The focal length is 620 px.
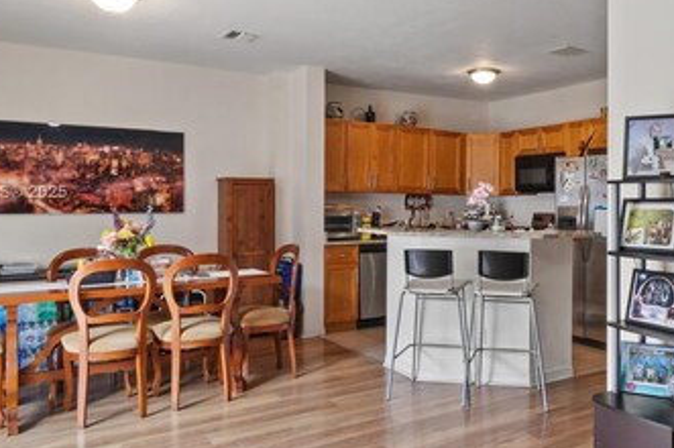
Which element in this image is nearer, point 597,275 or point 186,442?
point 186,442

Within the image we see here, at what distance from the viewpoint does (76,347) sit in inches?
169

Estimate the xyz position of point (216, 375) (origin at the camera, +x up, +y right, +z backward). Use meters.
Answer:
(-1.15, -0.86, -5.06)

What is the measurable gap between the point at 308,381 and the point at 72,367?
1561 mm

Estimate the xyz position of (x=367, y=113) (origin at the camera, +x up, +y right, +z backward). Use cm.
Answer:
(129, 39, -714)

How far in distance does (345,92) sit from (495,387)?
4002 millimetres

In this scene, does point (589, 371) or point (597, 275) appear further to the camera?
point (597, 275)

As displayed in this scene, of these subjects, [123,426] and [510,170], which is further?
[510,170]

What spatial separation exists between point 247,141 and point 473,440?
4.34 m

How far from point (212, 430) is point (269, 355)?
1840 millimetres

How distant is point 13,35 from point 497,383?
4.83m

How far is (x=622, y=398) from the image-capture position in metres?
2.45

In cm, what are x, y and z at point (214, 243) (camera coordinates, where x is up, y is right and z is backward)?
(-18, -119, -674)

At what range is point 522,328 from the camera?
4.44 m

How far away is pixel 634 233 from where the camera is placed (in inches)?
94.1

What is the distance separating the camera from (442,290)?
4539mm

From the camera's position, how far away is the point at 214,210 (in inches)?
266

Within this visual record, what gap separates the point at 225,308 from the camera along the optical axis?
4.41 m

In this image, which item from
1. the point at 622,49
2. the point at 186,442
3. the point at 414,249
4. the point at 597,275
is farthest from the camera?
the point at 597,275

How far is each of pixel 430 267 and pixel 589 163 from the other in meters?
2.66

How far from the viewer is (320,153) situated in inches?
251

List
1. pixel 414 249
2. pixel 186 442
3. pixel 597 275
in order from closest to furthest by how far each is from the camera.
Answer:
pixel 186 442
pixel 414 249
pixel 597 275

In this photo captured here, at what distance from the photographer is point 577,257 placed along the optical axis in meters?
5.84
